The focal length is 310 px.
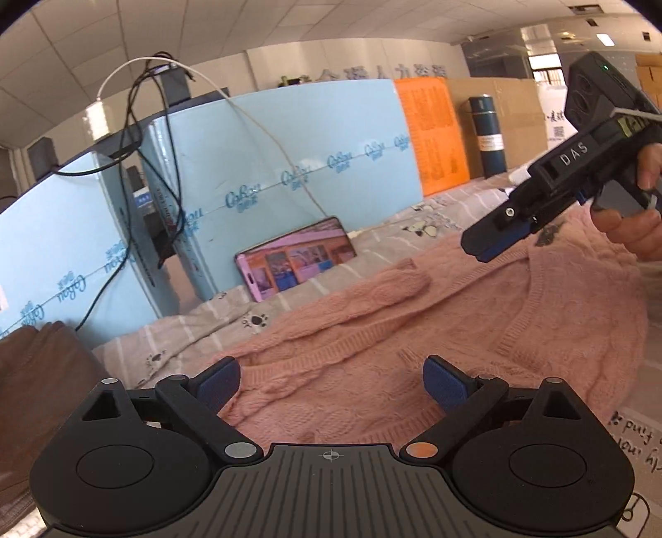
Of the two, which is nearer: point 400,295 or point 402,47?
point 400,295

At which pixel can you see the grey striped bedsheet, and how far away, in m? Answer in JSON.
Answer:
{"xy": [372, 244], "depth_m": 0.449}

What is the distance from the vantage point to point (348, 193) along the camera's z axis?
1.562 ft

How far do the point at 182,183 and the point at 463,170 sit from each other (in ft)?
2.116

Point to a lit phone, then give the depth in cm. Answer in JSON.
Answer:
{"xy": [295, 258], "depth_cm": 40.1}

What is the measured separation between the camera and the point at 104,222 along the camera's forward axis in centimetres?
28.4

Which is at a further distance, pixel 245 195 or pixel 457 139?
pixel 457 139

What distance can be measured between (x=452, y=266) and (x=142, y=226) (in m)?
0.455

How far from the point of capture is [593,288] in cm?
19.3

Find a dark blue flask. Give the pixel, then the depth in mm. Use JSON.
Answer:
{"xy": [488, 132], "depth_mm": 610}

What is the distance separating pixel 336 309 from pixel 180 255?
306 millimetres

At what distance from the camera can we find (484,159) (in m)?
0.657

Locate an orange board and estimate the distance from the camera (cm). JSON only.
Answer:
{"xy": [434, 135], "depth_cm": 63.4}

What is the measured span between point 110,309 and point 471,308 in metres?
0.401

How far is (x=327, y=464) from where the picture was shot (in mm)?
57

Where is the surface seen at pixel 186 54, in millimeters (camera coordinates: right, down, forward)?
(-1712, -2708, 2558)

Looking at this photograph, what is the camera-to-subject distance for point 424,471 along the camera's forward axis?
53 mm

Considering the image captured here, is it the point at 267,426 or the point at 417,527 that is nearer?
the point at 417,527

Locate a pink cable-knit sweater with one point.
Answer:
(413, 331)

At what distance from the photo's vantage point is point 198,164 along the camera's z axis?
0.326 m

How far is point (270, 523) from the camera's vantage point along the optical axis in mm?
40

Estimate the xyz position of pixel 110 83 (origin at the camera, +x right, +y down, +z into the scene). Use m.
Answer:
(-2.525, -2.291, 2.241)
